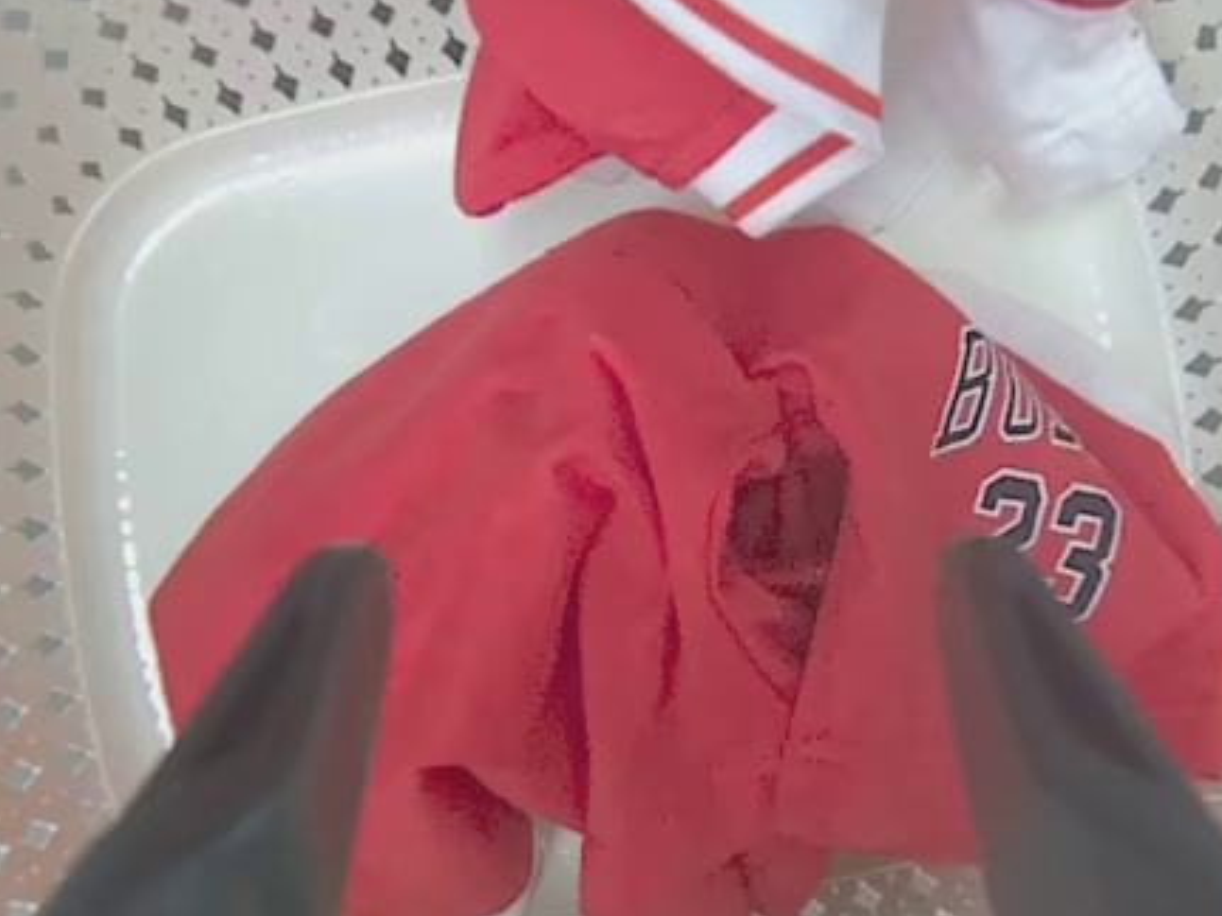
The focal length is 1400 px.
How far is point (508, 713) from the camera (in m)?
0.224
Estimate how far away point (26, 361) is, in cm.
30.7
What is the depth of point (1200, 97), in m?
0.280
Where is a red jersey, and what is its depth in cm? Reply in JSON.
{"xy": [647, 452], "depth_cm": 21.9}
